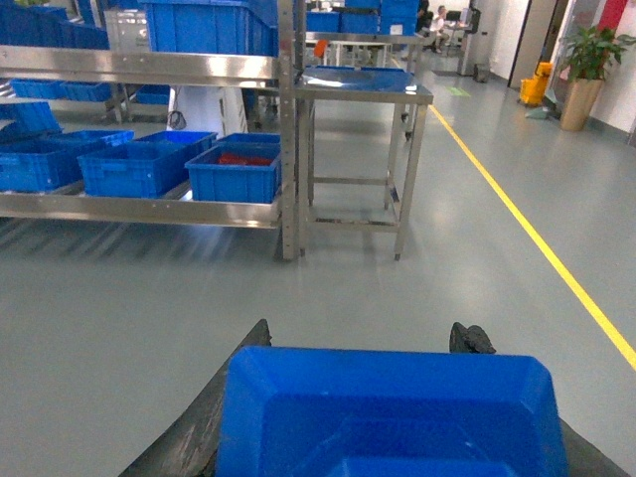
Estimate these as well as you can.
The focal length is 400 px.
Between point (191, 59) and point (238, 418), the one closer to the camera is point (238, 418).
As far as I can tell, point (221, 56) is 132 centimetres from the camera.
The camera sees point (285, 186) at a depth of 171 centimetres.
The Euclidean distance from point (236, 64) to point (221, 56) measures 5 centimetres.
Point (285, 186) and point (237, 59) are 54 centimetres apart.
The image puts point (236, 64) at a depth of 133 centimetres.
